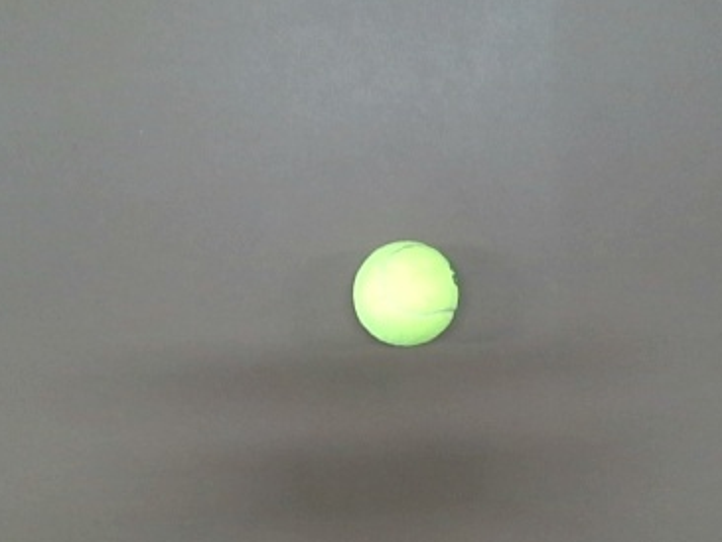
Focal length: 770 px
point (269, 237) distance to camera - 20.1 inches
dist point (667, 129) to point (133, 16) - 13.8 inches
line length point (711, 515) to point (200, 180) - 16.4 inches
